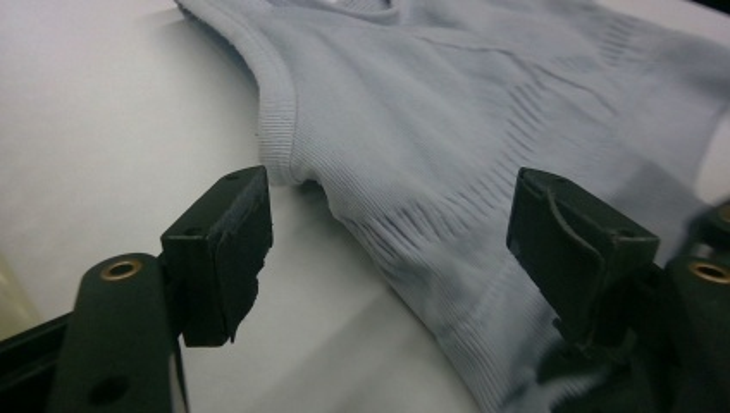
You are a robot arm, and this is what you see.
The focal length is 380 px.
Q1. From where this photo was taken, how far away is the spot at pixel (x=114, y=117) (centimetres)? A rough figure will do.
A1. It's 19 centimetres away.

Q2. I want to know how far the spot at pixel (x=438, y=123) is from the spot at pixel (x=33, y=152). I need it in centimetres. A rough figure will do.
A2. Somewhere around 19 centimetres.

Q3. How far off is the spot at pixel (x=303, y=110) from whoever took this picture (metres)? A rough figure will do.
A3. It's roughly 0.16 metres from the lens.

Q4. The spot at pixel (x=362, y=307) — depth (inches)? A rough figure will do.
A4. Estimated at 6 inches.

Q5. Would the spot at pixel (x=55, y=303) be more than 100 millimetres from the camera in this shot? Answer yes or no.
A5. yes

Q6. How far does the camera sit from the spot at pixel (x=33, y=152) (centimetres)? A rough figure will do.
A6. Looks like 17 centimetres.

